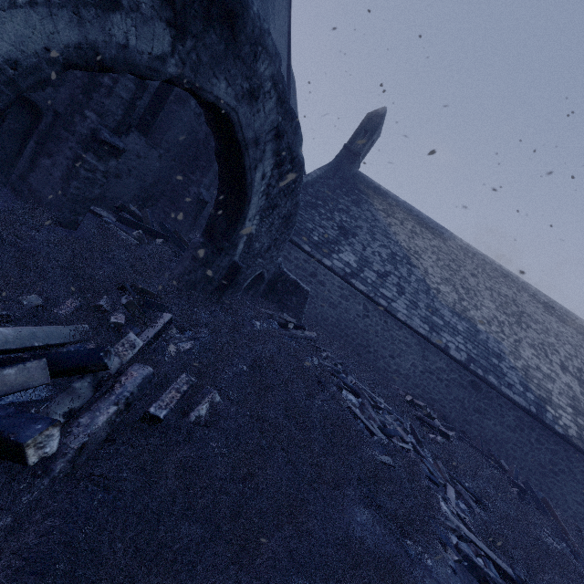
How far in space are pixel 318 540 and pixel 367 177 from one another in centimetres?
1949

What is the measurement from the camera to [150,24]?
2.85 m

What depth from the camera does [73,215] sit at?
6.46m

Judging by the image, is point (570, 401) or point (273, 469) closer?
point (273, 469)

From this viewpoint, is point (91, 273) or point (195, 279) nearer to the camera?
point (91, 273)

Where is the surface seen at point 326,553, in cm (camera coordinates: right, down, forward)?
(36, 273, 304)

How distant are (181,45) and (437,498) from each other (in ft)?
26.4

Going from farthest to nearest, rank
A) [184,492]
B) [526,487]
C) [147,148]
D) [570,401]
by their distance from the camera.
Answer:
[570,401], [526,487], [147,148], [184,492]

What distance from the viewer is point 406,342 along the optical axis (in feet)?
42.2

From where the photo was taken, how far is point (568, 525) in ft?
33.7

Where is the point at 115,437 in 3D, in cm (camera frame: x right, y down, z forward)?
(-170, 140, 282)

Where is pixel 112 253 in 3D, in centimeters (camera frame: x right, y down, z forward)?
(-365, -79, 594)

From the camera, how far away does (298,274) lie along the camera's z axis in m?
13.6

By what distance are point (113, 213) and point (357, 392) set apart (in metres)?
9.38

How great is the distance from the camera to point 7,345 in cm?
259

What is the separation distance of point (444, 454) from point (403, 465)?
278cm

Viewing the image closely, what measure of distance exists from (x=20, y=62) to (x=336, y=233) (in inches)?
520

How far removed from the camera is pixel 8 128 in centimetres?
580

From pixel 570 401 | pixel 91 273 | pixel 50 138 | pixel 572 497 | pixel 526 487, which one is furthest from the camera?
pixel 570 401

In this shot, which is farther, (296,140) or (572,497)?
(572,497)

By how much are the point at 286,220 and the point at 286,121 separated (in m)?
3.21

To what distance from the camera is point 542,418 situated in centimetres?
1182

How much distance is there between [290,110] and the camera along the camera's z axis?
5.52 m
